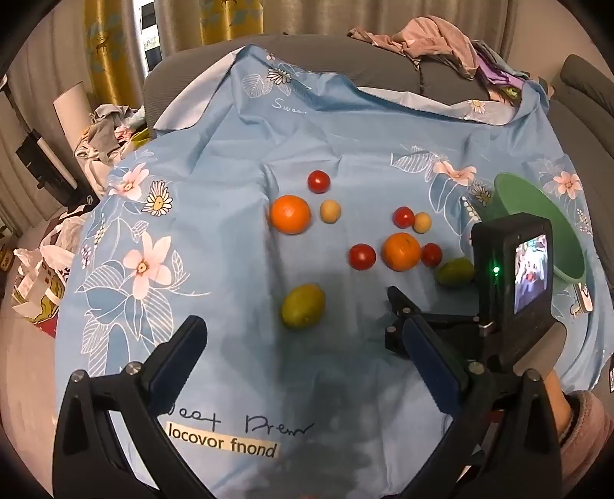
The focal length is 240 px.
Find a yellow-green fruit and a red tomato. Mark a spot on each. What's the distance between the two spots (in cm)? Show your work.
Yellow-green fruit: at (303, 305), depth ≈ 19.0 cm
Red tomato: at (361, 255), depth ≈ 23.4 cm
Offset across the image ≈ 7.0 cm
Depth offset = 23.4 - 19.0 = 4.4 cm
Distance = √(offset across the image² + depth offset²) = √(7.0² + 4.4²) = 8.3 cm
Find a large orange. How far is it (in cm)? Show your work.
Location: (291, 213)
Edges: (269, 214), (311, 214)
Size in pixels = 311 - 269 = 42 px
True size ≈ 4.6 cm
Distance from the camera = focal length × true size / size in pixels = 240 × 4.6 / 42 = 26.3 cm
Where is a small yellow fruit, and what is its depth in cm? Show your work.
Location: (329, 208)
Edges: (330, 199), (330, 223)
Size in pixels = 223 - 199 = 24 px
True size ≈ 2.8 cm
Distance from the camera = focal length × true size / size in pixels = 240 × 2.8 / 24 = 28.0 cm
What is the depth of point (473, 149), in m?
0.397
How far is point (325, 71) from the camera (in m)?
0.444
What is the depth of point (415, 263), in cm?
23.0
